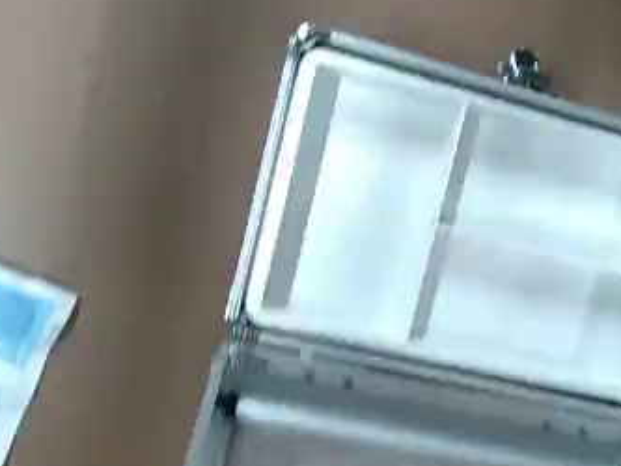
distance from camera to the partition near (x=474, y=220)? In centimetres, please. The partition near (x=474, y=220) sits about 40 centimetres away.
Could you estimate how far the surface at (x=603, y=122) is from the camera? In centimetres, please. 38 centimetres or so.
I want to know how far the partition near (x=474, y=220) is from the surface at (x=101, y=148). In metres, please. Roughly 0.24 metres.
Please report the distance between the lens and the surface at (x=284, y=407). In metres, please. Close to 0.35 metres.
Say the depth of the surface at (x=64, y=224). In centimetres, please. The surface at (x=64, y=224) sits about 48 centimetres away.
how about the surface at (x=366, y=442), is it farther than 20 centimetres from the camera yep
